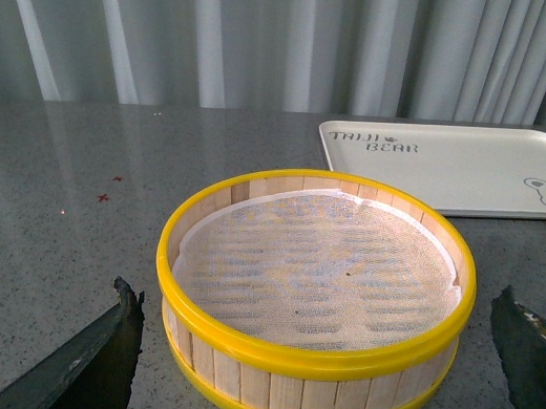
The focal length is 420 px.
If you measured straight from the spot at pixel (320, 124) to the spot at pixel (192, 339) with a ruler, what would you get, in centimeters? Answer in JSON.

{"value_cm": 53.4}

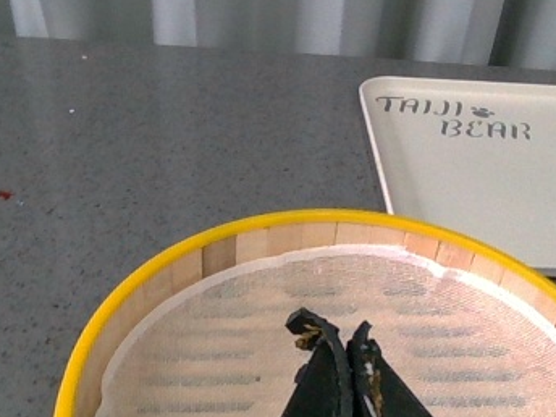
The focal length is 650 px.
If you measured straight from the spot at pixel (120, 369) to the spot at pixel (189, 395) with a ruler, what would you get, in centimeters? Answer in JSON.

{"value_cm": 3.2}

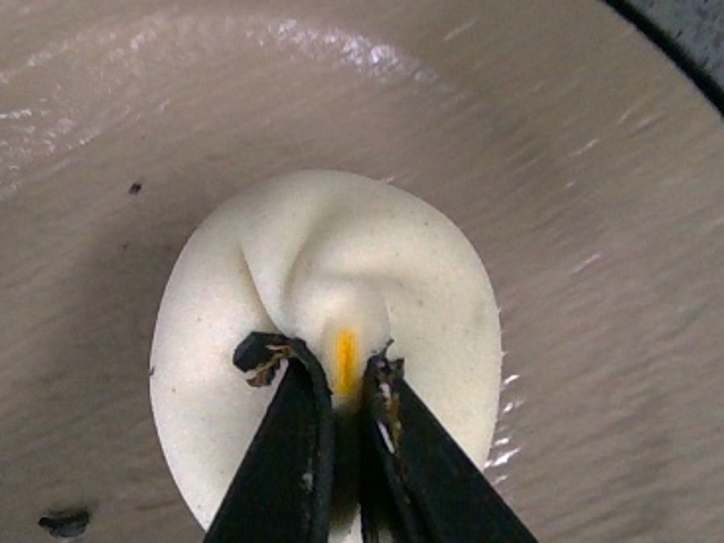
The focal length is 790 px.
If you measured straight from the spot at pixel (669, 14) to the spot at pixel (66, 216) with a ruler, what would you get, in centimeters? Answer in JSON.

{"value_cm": 17.0}

